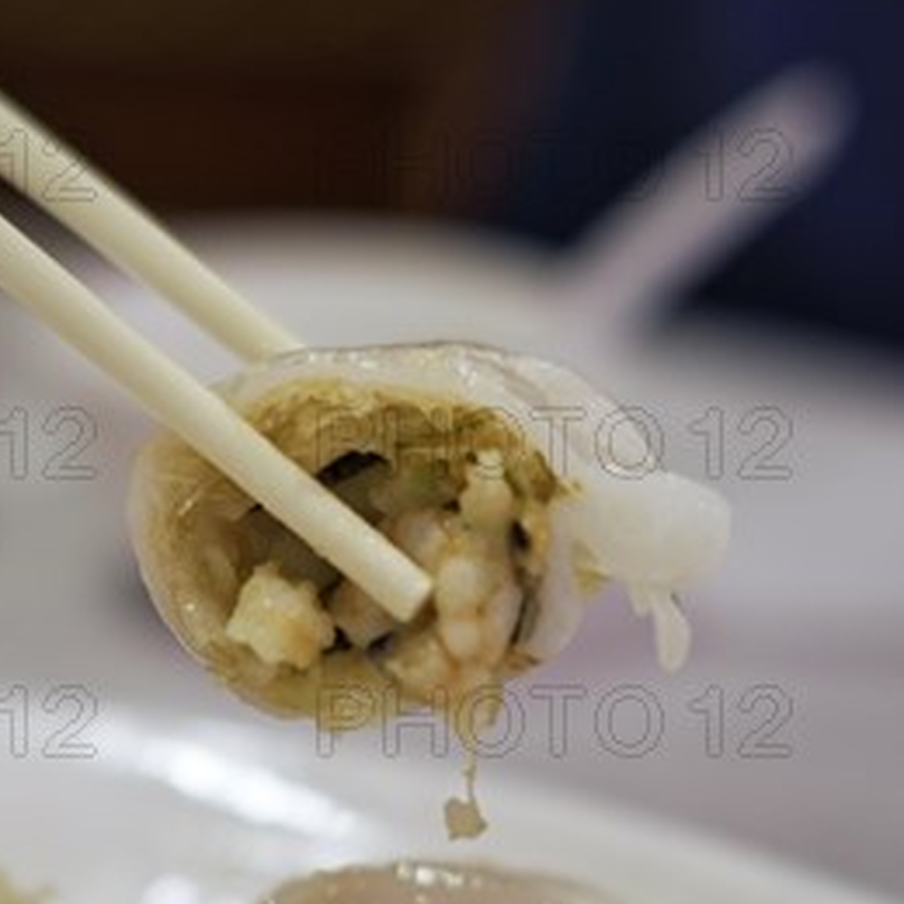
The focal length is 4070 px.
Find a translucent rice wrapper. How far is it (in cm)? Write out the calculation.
Position in the image: (425, 418)
Edges: (133, 537), (724, 502)
Span in the image = sqrt((724 - 133)^2 + (537 - 502)^2) = 592 px
Physical span ≈ 5.6 cm
Distance = focal length * physical span / span in the image = 4070 * 5.6 / 592 = 38.5 cm
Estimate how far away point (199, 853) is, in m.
0.482
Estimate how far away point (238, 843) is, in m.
0.483
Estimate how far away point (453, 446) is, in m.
0.384
